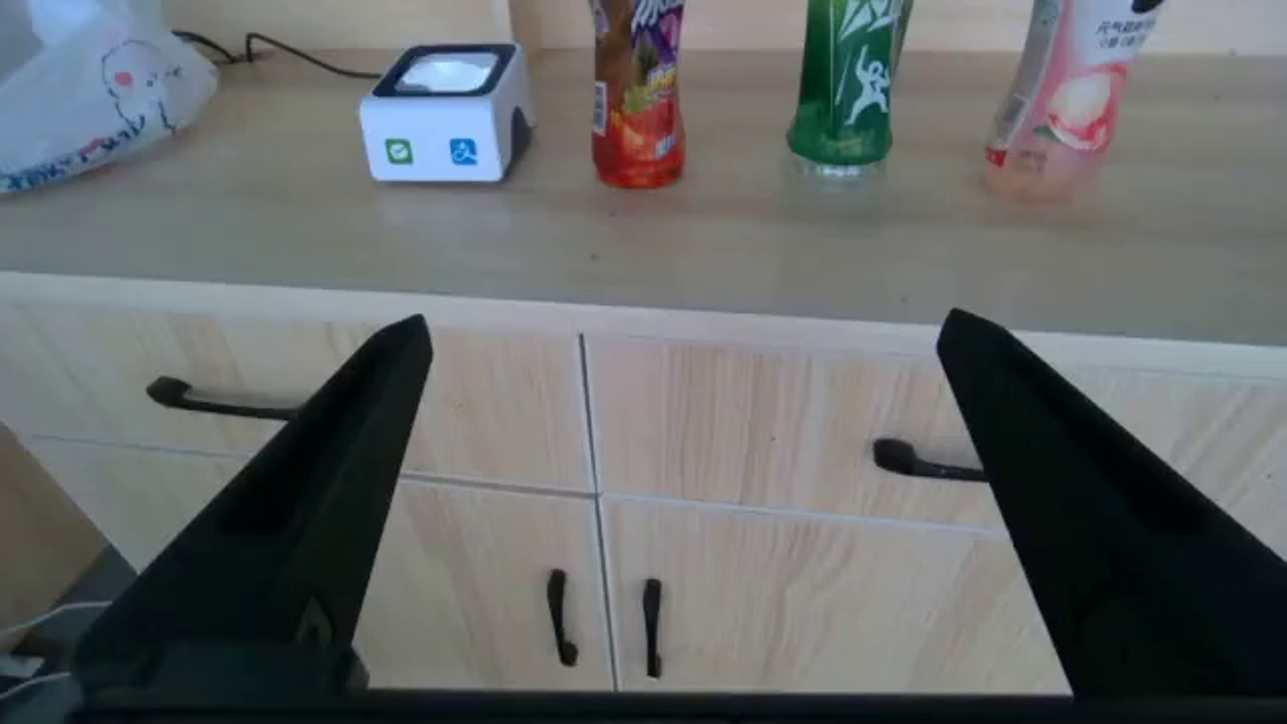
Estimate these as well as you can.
What's the depth to the tea bottle located at (638, 97)?
=> 0.419 meters
I need the width of the white barcode scanner located at (447, 113).
=> 0.124 meters
If I'm looking through this camera, how far away is the pink-labelled bottle located at (1062, 105)?
=> 0.394 meters
